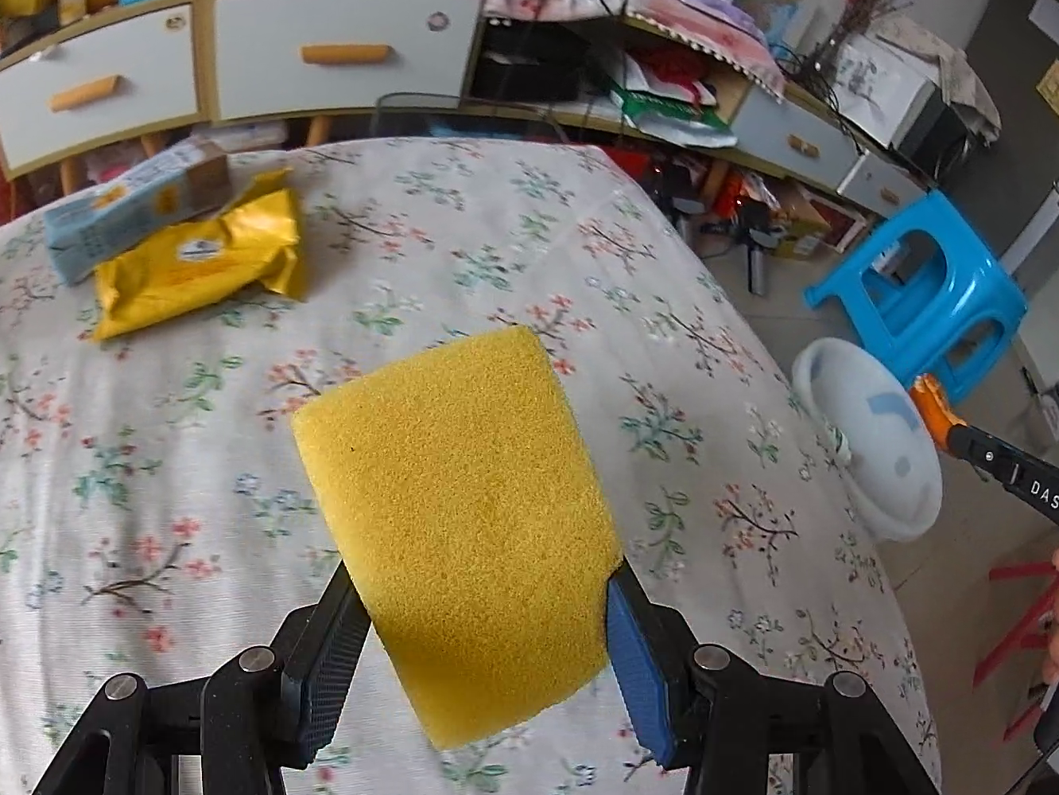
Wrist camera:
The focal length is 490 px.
how wide would u say the flat yellow sponge is
(Unit: metres) Round it. Tell me briefly.
roughly 0.06 m
Of the two, the flat yellow sponge and the yellow foil packet, which one is farther back? Tell me briefly.
Looks like the yellow foil packet.
Which would the camera see as farther away: the counter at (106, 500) or the pale blue carton? Tell me briefly.
The pale blue carton is farther.
